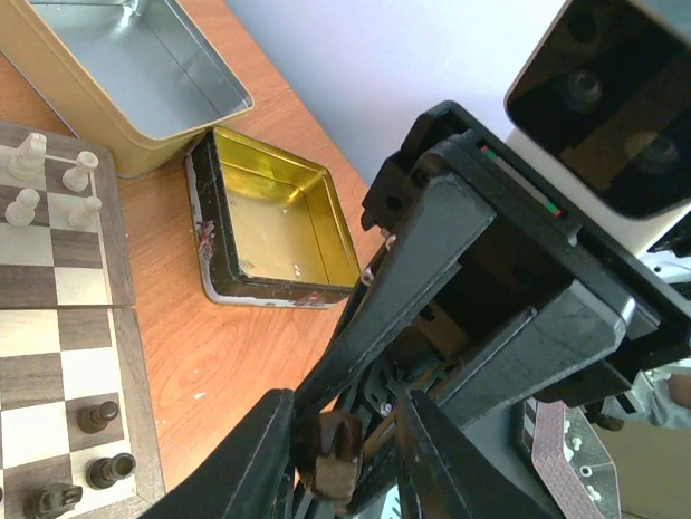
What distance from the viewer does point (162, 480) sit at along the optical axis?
27.5 cm

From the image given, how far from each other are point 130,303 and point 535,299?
0.280m

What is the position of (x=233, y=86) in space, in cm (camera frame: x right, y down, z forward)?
(-12.7, -19.7, 49.3)

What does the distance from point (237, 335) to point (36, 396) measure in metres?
0.172

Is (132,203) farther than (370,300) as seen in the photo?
Yes

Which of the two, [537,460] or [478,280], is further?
[537,460]

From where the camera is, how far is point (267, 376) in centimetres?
40.1

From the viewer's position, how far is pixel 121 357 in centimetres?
28.9

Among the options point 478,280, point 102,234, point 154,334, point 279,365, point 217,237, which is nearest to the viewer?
point 478,280

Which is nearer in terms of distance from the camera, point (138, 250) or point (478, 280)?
point (478, 280)

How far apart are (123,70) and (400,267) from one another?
457 mm

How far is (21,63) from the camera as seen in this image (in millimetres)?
352

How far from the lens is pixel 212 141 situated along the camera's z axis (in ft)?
1.370

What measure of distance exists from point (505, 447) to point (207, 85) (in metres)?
0.610

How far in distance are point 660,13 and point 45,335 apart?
1.030ft

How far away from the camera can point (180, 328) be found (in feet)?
1.178

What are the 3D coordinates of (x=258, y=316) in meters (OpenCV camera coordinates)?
(-0.085, 0.056, 0.428)

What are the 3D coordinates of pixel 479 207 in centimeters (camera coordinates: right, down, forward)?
(3.5, -1.4, 11.5)

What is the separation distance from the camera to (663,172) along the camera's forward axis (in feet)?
0.291

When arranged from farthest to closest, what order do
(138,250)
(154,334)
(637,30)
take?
(138,250)
(154,334)
(637,30)

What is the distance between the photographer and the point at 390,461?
10.0cm

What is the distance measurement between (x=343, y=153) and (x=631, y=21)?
28.85 inches

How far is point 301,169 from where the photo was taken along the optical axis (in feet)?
1.753
